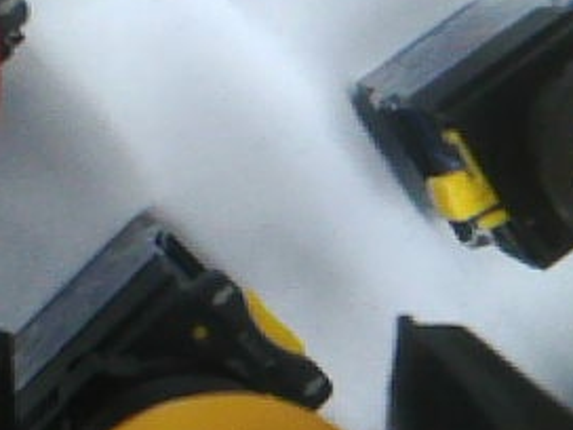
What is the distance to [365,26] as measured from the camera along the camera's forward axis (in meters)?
0.172

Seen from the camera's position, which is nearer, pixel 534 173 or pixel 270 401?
pixel 270 401

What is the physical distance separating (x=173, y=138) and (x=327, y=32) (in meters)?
0.031

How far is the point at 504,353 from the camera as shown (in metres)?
0.192

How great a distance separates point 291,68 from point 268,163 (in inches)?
0.64

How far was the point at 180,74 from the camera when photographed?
6.51 inches

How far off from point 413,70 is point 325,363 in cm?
5.4

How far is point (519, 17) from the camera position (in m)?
0.154

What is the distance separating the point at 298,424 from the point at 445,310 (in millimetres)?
89

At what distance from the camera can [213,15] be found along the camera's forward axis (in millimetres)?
165

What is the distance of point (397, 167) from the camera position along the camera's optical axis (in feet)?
0.585

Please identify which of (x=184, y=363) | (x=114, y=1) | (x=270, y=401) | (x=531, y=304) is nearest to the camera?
(x=270, y=401)

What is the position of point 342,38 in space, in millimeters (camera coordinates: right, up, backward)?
(9, 29, -172)

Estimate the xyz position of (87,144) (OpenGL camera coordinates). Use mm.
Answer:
(-32, 11, -164)

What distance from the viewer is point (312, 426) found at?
0.103m

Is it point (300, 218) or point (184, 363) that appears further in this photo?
point (300, 218)

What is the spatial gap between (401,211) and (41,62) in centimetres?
6.7

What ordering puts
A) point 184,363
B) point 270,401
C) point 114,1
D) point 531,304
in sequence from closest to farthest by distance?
point 270,401 → point 184,363 → point 114,1 → point 531,304

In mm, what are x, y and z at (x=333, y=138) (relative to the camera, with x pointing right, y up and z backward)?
(8, 13, -175)

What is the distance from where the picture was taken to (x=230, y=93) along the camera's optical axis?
0.552ft

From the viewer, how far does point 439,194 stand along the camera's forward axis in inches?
5.69

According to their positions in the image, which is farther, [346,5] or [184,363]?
[346,5]

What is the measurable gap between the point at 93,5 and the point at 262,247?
4.9 cm
